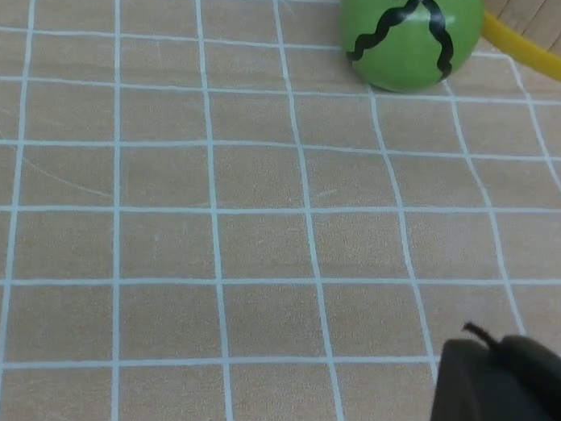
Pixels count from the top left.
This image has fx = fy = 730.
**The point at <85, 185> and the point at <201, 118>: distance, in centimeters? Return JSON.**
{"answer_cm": 7.5}

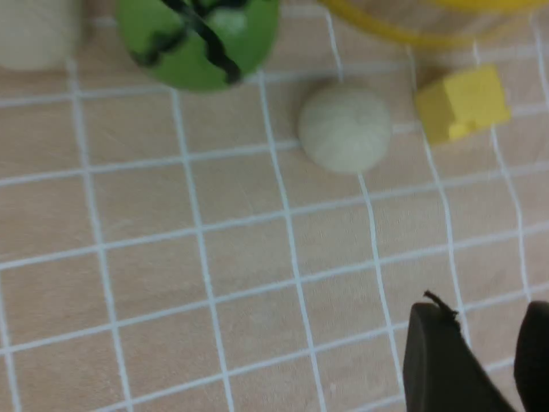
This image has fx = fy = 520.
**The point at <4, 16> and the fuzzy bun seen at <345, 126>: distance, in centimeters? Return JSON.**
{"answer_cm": 16.7}

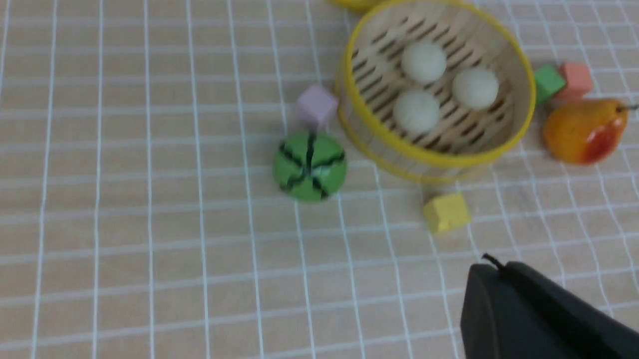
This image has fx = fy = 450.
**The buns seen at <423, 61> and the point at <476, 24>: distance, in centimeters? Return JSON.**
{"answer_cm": 9.0}

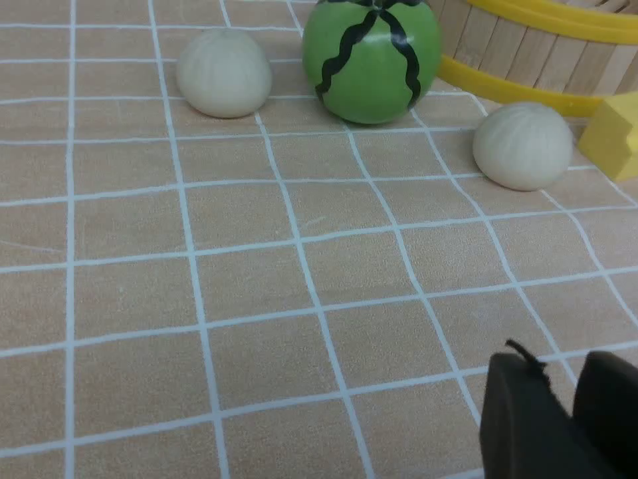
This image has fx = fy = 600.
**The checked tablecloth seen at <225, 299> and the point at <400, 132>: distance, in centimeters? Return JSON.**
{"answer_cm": 15.8}

